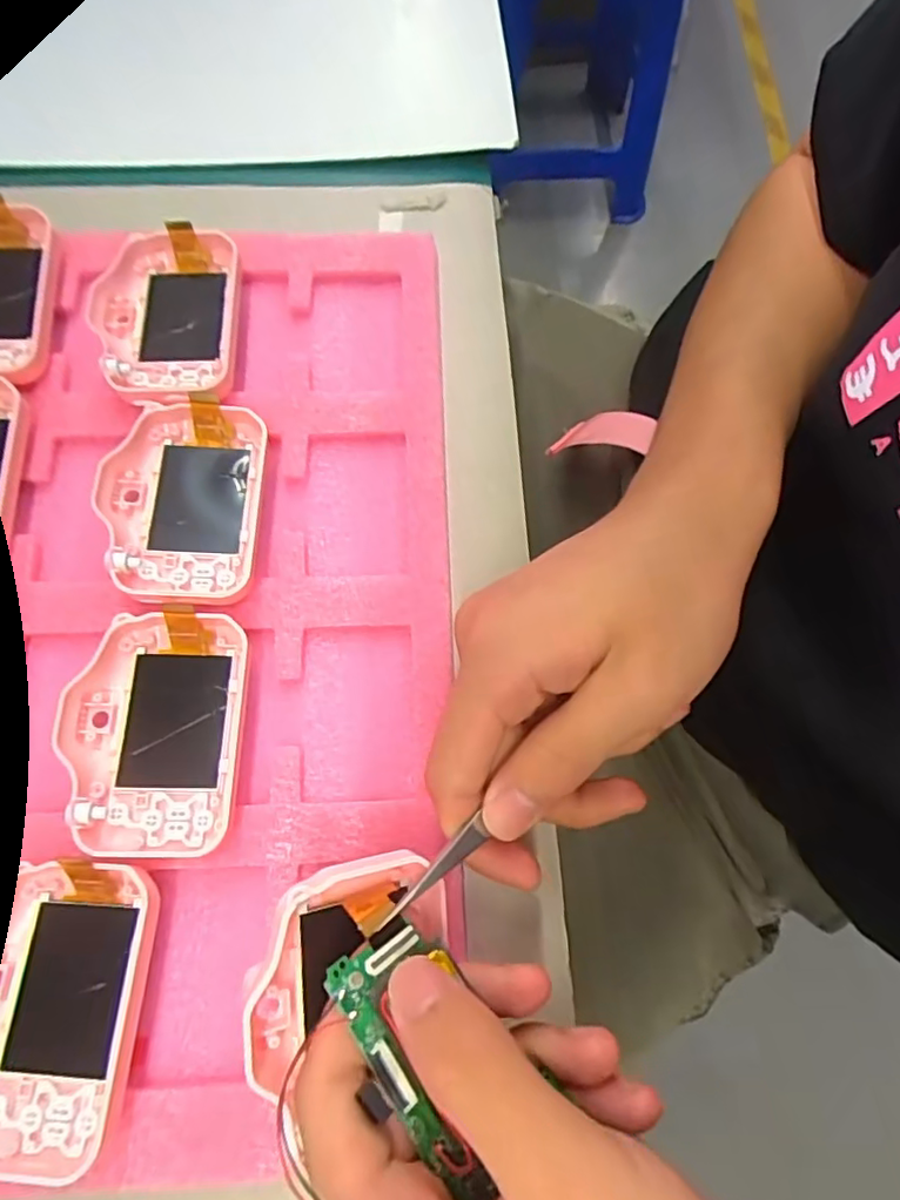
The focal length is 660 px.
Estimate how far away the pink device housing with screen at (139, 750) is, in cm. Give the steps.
Opposite edges: (150, 612), (150, 860)
Physical size ~ 8.8 cm
Size in the image = 860 - 612 = 248 px
Depth = focal length * physical size / size in the image = 660 * 8.8 / 248 = 23.4 cm
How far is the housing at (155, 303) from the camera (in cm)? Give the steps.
Opposite edges: (170, 222), (170, 402)
Physical size ~ 7.8 cm
Size in the image = 402 - 222 = 180 px
Depth = focal length * physical size / size in the image = 660 * 7.8 / 180 = 28.6 cm
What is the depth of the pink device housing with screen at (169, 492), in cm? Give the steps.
Opposite edges: (180, 403), (180, 602)
Physical size ~ 7.9 cm
Size in the image = 602 - 403 = 199 px
Depth = focal length * physical size / size in the image = 660 * 7.9 / 199 = 26.2 cm
